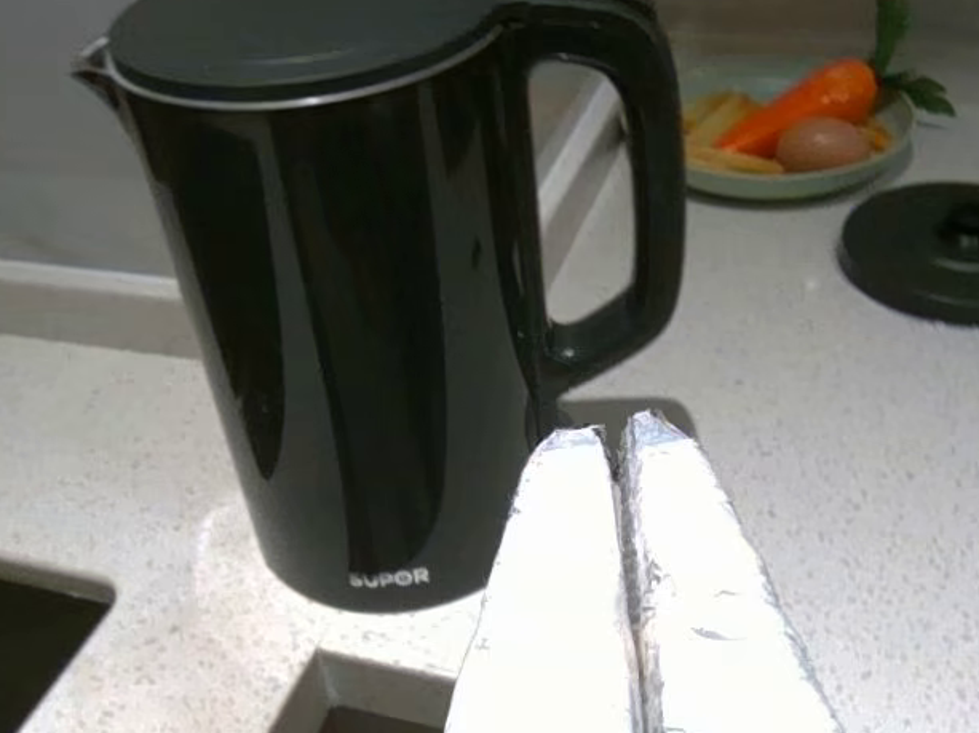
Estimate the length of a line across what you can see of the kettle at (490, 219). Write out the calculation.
Physical size ≈ 18.7 cm
Opposite edges: (199, 334), (680, 145)
Size in pixels = √((680 − 199)² + (334 − 145)²) = 517 px
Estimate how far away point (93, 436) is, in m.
0.541
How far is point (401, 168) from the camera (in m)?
0.323
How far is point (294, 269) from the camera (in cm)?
33.8
